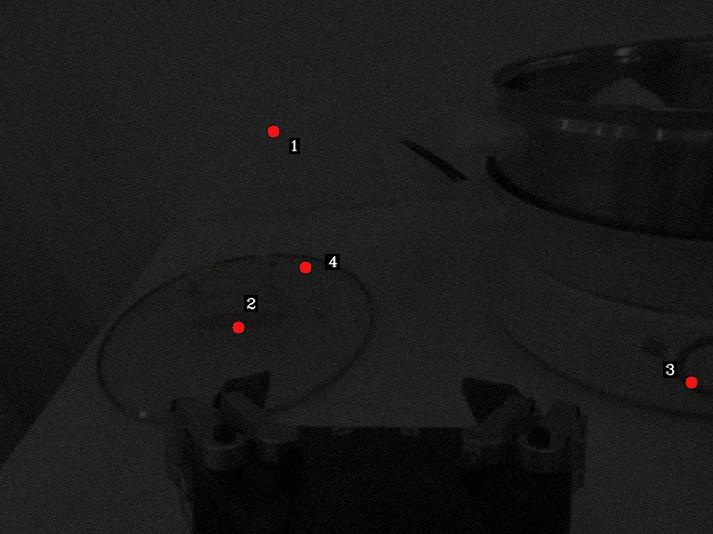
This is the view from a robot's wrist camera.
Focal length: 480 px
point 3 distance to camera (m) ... 0.328
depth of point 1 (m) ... 0.665
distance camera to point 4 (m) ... 0.572
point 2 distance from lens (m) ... 0.483
